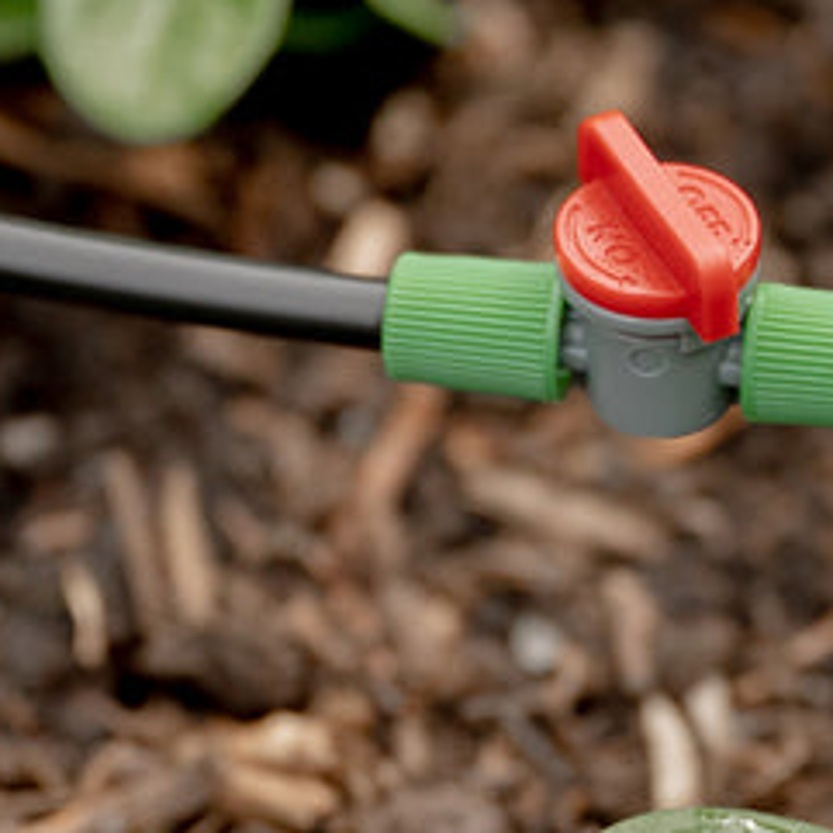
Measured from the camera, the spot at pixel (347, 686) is 35.5cm away.
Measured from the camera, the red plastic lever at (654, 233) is 29.5cm away.
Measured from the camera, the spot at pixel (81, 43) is 35.4cm away.
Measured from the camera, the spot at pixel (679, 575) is 36.8cm away.
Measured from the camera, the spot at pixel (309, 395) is 38.0cm away.
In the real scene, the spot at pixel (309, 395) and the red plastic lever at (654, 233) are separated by 9.4cm, point to point.
